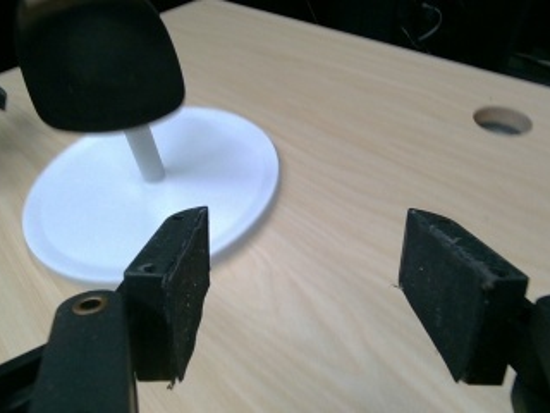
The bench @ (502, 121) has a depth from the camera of 35.2 cm.
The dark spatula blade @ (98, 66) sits 21.3 cm from the camera.
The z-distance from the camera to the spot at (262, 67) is 45.2 cm.
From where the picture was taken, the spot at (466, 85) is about 38.7 cm away.
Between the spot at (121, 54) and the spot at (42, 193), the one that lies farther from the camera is the spot at (42, 193).
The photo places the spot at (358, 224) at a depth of 27.1 cm.
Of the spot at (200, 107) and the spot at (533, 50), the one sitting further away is the spot at (533, 50).
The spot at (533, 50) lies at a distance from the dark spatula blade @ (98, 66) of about 201.4 cm.
